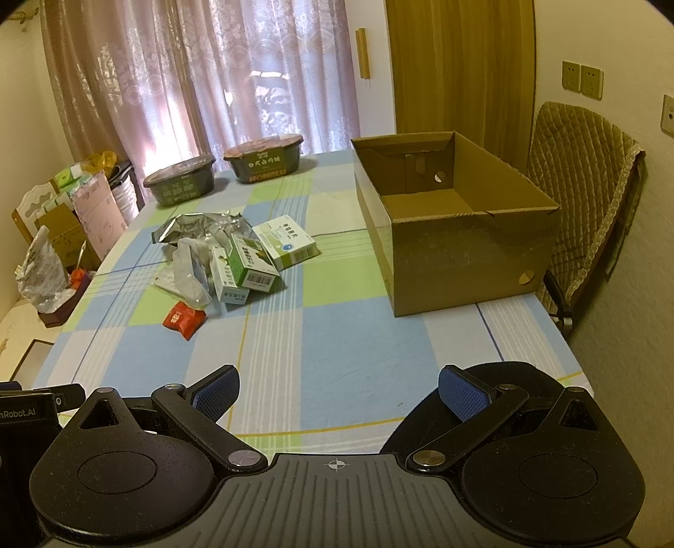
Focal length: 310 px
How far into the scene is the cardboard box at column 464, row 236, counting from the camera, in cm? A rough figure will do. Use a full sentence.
Along the camera's viewing axis, the cardboard box at column 464, row 236 is 30 cm out.
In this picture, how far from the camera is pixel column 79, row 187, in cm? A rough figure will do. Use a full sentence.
Measured from the camera, pixel column 79, row 187 is 101 cm away.
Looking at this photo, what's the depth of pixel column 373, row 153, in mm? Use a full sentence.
Measured from the camera, pixel column 373, row 153 is 553 mm away.
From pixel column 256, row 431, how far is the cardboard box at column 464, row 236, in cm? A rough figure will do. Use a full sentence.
Measured in 3D, the distance from pixel column 256, row 431 to the cardboard box at column 464, row 236 is 29 cm.
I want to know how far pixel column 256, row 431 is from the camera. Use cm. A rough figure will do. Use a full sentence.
Along the camera's viewing axis, pixel column 256, row 431 is 28 cm out.
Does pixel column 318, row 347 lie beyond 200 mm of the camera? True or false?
True
